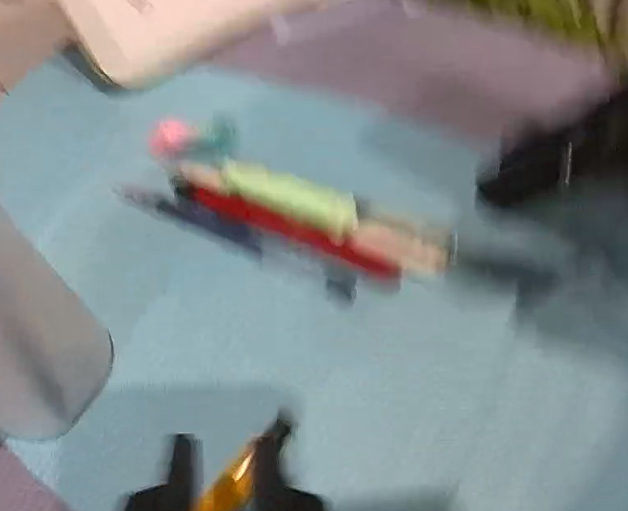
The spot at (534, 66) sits 28.7cm from the camera.
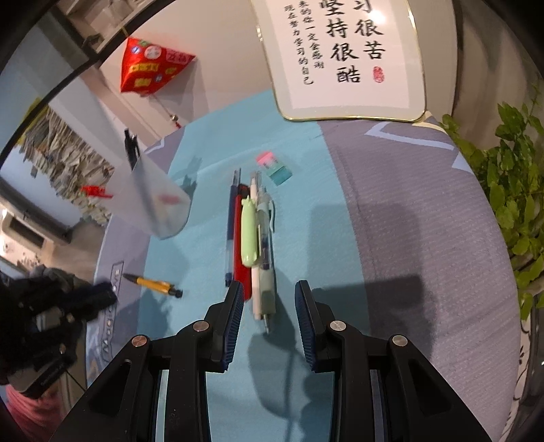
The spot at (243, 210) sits 19.1cm from the camera.
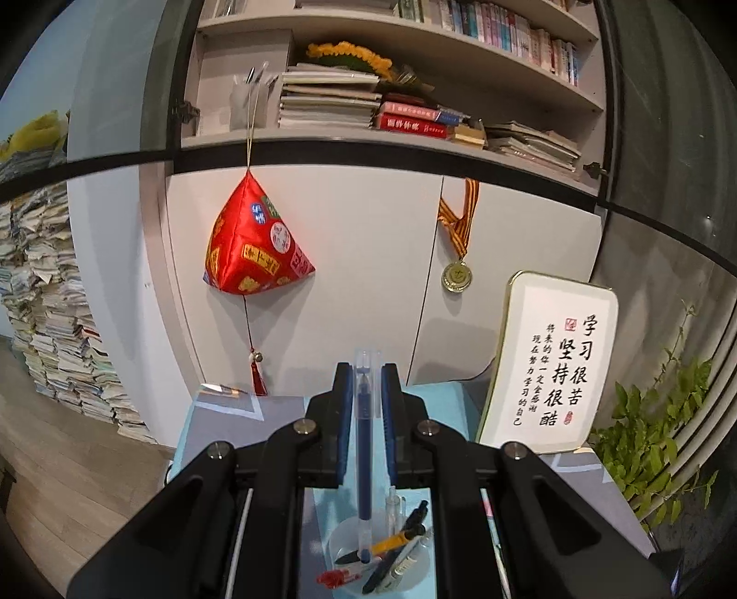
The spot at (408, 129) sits 44.0cm from the camera.
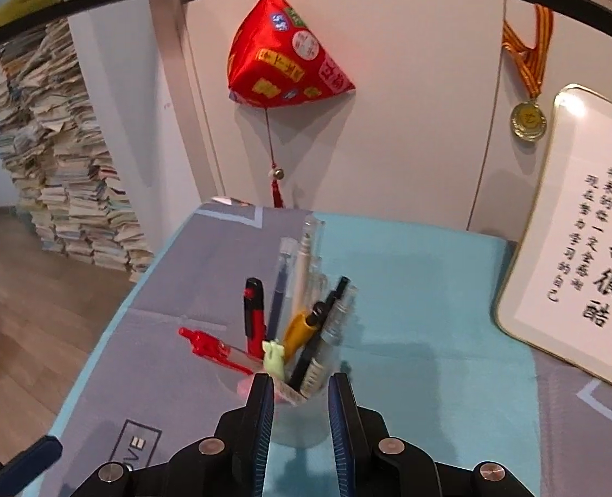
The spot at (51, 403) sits 74.9cm from the camera.
